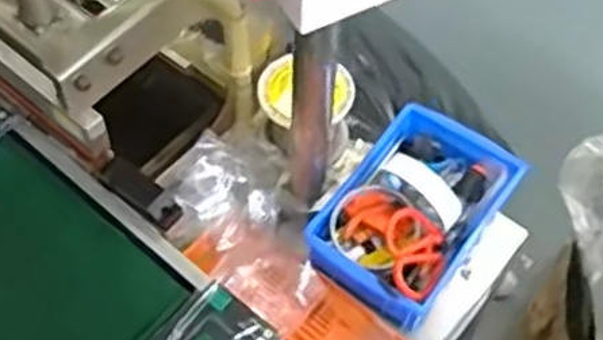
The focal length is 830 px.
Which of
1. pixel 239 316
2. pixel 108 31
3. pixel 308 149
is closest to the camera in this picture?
pixel 108 31

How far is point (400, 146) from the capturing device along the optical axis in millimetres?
884

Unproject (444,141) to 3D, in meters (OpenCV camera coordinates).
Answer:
(0.145, -0.030, 0.890)

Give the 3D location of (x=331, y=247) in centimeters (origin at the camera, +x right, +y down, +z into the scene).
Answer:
(2.8, 7.3, 81.8)

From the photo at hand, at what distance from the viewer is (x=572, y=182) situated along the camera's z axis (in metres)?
1.067

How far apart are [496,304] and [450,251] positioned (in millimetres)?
877

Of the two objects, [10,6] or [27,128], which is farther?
[27,128]

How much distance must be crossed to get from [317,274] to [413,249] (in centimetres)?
9.5

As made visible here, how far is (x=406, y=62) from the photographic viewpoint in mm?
1426

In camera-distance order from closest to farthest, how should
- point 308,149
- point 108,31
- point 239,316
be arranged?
1. point 108,31
2. point 239,316
3. point 308,149

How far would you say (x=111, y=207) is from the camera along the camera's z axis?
81.8 cm

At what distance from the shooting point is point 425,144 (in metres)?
0.889

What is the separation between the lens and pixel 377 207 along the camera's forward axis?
0.850m

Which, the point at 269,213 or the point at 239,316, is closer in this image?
the point at 239,316

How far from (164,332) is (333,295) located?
191mm

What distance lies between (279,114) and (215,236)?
14.0cm

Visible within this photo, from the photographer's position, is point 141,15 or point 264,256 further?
point 264,256

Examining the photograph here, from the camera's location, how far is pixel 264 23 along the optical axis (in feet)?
2.775

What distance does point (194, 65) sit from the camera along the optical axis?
88.8cm

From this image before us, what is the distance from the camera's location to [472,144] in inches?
34.94

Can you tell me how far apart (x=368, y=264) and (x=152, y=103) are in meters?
0.533

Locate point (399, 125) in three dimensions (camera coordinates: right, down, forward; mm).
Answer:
(100, -47, 892)

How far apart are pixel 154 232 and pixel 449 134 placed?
320mm
